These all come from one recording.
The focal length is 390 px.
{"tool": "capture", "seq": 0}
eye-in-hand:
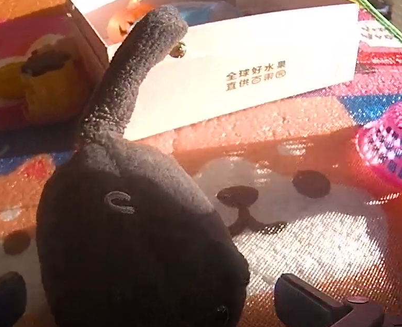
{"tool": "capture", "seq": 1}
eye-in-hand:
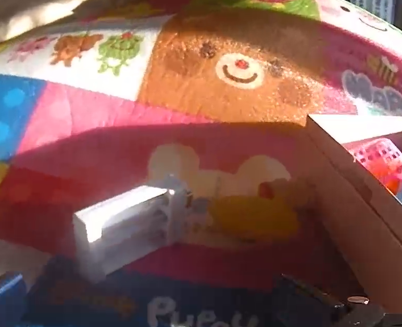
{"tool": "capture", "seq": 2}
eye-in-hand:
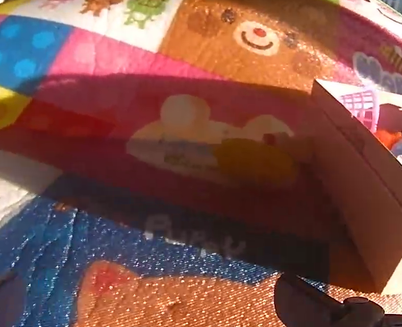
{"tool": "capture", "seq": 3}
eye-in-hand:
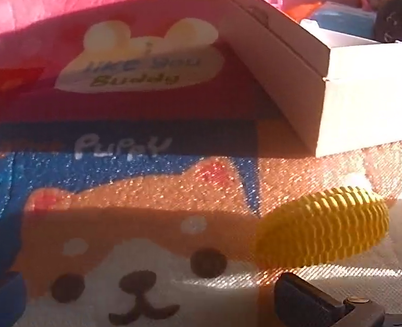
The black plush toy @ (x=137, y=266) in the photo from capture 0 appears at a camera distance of 4 in.
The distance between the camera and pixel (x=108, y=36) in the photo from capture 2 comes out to 16 in.
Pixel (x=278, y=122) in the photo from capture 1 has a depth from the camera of 15 in.
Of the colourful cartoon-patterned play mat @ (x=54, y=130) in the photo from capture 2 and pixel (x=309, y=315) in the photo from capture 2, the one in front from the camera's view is pixel (x=309, y=315) in the photo from capture 2.
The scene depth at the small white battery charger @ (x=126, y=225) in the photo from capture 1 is 9 in.
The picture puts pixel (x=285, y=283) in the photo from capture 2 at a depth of 5 in.
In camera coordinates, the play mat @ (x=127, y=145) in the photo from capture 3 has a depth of 10 in.
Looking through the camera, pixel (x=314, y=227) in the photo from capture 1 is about 12 in away.
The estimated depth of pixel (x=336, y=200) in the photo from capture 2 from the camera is 11 in.
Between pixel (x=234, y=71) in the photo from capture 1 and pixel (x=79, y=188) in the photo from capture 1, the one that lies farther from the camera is pixel (x=234, y=71) in the photo from capture 1.
